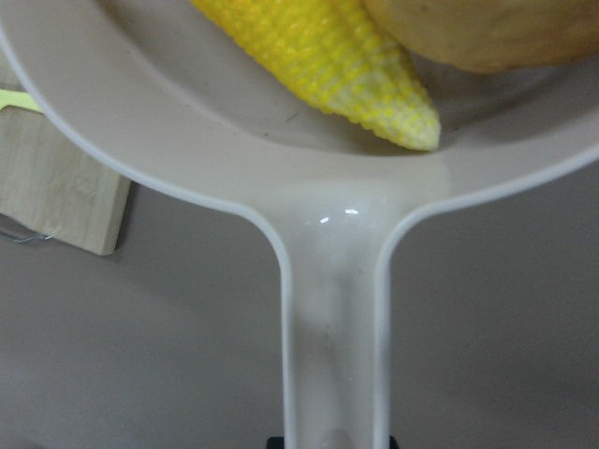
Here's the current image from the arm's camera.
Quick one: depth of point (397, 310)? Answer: 13.1 in
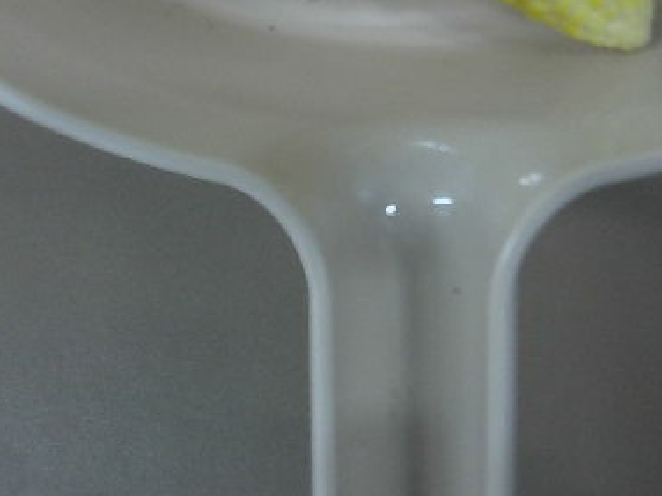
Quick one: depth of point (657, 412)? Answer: 8.4 in
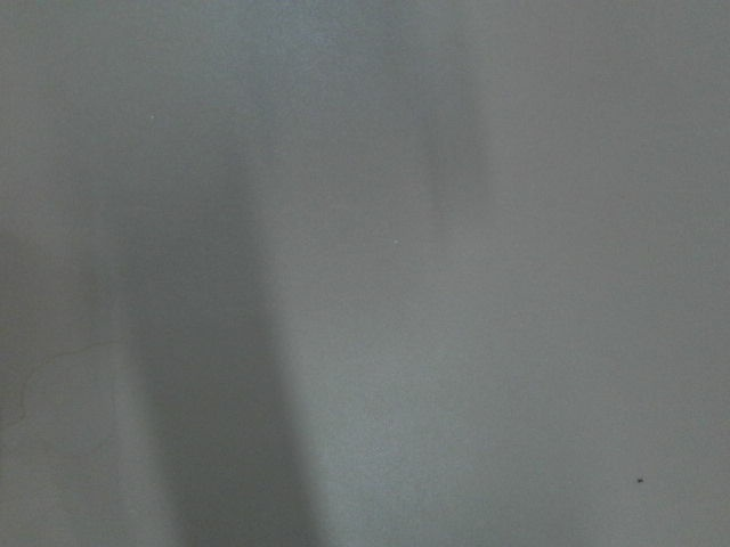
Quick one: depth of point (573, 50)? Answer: 13.4 in
